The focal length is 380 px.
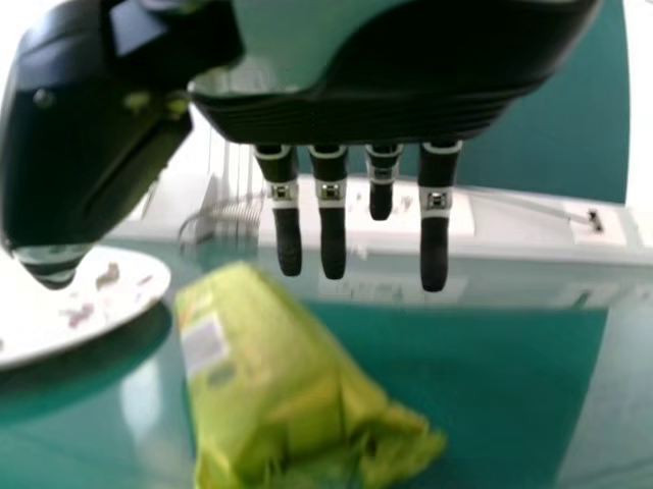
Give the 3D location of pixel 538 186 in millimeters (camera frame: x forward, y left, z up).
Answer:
(589, -314, 97)

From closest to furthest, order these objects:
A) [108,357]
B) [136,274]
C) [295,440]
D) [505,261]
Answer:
[295,440]
[108,357]
[136,274]
[505,261]

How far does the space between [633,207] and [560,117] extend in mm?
225

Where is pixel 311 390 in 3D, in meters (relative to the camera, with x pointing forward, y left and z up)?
(0.085, 0.008, -0.034)

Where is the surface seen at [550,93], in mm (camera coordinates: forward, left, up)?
(559, -335, 252)

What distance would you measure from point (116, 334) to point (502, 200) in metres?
0.54

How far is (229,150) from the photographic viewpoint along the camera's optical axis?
579 mm

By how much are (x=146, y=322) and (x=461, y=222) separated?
43.0 centimetres

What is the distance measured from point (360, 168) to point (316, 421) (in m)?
0.52

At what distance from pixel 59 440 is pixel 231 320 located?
0.09m

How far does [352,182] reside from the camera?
55.3 centimetres

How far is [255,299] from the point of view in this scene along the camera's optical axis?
0.432 ft

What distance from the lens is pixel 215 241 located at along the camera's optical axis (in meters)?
0.52

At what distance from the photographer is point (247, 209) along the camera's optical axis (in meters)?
0.57

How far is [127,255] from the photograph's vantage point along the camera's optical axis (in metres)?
0.33

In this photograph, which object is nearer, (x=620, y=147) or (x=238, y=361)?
(x=238, y=361)

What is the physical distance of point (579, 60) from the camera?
0.55 metres

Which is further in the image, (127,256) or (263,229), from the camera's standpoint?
(263,229)

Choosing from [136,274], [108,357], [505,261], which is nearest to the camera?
[108,357]

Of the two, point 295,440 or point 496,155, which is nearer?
point 295,440

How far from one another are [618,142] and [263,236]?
0.62 m

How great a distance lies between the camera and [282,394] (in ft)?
0.28

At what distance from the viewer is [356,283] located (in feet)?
1.18
